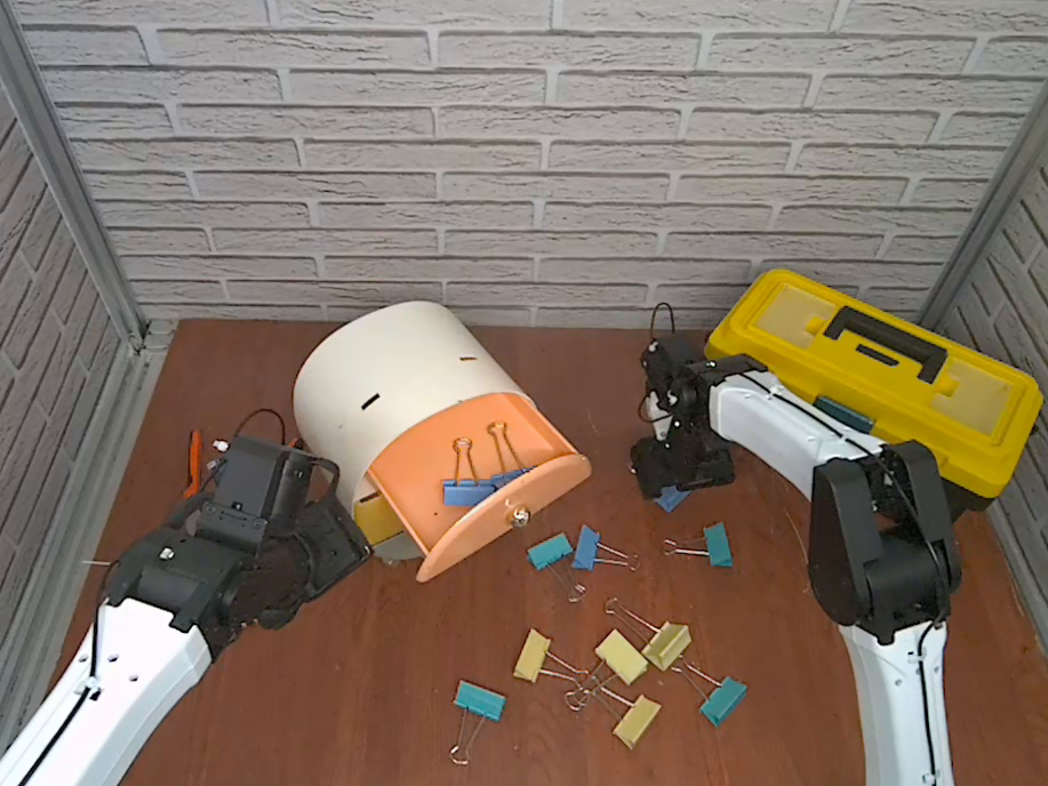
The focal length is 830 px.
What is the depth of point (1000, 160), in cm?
104.1
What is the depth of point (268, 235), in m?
1.147
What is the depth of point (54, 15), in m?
0.909
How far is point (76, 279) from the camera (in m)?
1.111
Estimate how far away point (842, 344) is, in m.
0.982
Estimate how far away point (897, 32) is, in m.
0.926
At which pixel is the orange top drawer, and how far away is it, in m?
(412, 479), 0.843 m
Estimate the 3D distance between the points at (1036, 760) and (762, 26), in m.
0.832
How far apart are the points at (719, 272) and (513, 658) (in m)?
0.635
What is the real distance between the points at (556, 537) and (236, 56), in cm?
67.2
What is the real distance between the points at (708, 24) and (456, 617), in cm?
72.3
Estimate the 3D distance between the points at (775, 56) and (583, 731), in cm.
78.3
